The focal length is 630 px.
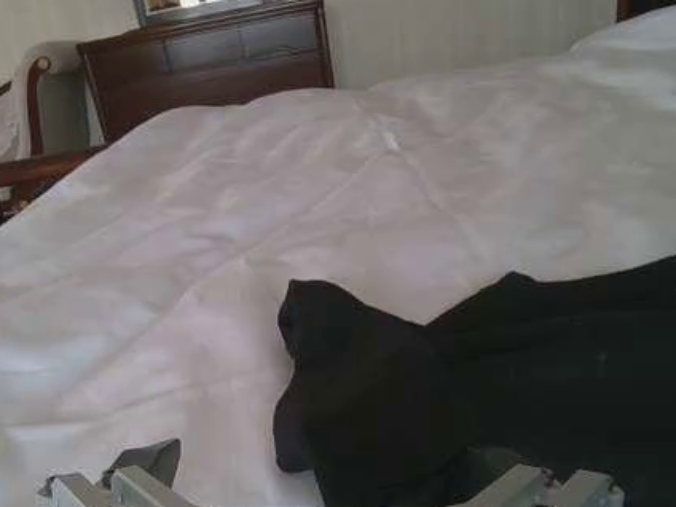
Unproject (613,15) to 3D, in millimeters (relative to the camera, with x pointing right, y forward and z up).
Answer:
(1423, 3534, 1234)

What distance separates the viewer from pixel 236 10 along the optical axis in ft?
9.69

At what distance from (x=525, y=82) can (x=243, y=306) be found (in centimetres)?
92.6

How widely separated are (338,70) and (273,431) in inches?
132.93

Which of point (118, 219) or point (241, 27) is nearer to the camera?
point (118, 219)

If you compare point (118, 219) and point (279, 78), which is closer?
point (118, 219)

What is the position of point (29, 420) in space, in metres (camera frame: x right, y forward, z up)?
(-0.159, 0.305, -0.086)

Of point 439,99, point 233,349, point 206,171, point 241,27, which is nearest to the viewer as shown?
point 233,349

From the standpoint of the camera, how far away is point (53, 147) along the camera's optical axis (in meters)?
2.83

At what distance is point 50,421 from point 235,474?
4.47 inches

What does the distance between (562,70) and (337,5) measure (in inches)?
93.77

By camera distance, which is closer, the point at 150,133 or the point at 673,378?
the point at 673,378

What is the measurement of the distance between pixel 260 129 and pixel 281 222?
0.57m

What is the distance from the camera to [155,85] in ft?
9.82

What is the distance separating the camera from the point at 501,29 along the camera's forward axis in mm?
3505

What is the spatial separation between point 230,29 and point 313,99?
1822 millimetres

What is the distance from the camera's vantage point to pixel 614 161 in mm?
600

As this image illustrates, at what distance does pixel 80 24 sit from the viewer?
10.670 feet

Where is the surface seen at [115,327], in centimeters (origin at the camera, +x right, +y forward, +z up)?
(-14.4, 39.4, -4.8)

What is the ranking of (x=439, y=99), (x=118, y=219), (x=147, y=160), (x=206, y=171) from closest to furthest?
1. (x=118, y=219)
2. (x=206, y=171)
3. (x=147, y=160)
4. (x=439, y=99)

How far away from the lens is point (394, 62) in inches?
137.57

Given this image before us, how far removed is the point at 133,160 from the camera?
1.01 m

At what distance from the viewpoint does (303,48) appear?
9.885ft
